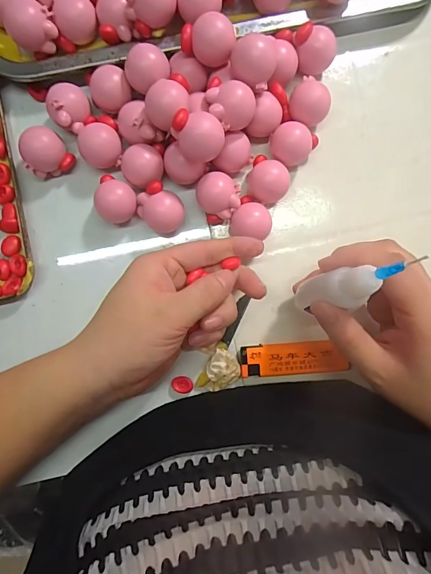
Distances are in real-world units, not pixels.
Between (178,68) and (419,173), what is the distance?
0.197 metres

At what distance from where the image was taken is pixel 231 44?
22.9cm

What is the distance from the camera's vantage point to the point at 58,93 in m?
0.241

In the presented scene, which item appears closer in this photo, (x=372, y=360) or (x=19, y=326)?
(x=372, y=360)

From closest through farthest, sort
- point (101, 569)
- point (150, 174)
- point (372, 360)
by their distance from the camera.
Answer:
point (101, 569), point (372, 360), point (150, 174)

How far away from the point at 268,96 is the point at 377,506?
257 millimetres

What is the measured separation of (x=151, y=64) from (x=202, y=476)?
0.850 ft

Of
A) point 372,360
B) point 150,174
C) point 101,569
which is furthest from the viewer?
point 150,174

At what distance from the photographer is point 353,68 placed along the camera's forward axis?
0.277 meters

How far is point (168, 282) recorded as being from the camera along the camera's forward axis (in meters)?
0.222

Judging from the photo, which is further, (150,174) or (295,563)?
(150,174)

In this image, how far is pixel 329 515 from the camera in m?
0.186

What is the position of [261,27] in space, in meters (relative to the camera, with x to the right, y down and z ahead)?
(0.032, -0.182, 0.252)

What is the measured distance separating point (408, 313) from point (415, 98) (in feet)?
0.618

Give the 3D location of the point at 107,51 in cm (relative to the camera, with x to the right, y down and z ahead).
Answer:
(-7.4, -16.2, 24.7)

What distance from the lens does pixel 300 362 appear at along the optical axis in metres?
0.265

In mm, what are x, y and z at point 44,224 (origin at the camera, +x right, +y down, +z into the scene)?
(-127, -46, 267)

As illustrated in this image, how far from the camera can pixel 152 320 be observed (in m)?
0.205

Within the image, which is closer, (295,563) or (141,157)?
(295,563)

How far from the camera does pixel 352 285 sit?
0.197m

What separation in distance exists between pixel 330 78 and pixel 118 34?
0.159 metres

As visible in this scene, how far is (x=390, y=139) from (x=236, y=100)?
13.4 cm

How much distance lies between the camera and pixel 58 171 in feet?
0.861
